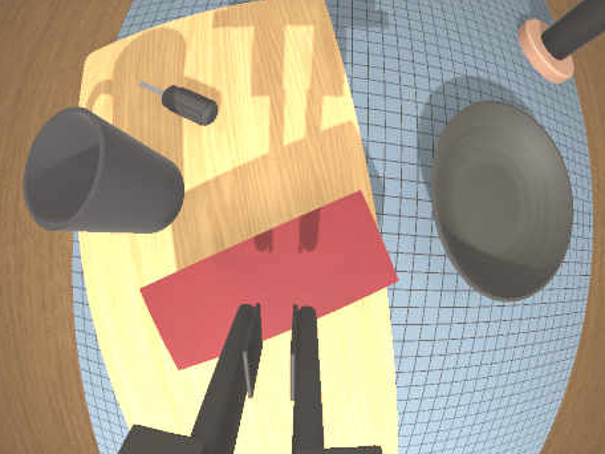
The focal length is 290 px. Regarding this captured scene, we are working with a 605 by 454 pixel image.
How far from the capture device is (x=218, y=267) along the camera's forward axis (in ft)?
0.52

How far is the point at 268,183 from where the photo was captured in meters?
0.23

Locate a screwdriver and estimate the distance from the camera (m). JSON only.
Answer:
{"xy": [186, 104], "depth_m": 0.205}

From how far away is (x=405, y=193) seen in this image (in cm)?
22.8

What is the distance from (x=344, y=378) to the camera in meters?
0.22

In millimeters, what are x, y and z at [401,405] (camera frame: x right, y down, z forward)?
(91, 162, 221)

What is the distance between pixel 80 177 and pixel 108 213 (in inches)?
2.73

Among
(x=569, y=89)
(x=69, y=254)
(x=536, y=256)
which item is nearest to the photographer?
(x=536, y=256)

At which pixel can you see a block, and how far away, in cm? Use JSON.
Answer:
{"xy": [272, 275], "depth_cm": 16.0}

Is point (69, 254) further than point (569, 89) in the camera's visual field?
Yes

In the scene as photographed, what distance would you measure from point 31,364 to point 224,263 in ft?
6.26

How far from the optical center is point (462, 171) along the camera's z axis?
22.5 cm

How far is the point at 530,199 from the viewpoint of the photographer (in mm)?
223

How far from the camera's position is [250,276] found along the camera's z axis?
0.16 meters

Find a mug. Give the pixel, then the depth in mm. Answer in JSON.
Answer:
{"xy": [118, 185], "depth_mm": 130}

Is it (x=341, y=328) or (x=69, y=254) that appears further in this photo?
(x=69, y=254)

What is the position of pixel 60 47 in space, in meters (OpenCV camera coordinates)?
(-1.464, -1.102, 1.090)

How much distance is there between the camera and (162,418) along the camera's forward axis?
215 mm

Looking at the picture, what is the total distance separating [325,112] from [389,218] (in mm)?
101

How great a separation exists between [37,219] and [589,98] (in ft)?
8.15

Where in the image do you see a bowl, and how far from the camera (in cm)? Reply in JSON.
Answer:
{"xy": [502, 201], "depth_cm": 22.5}
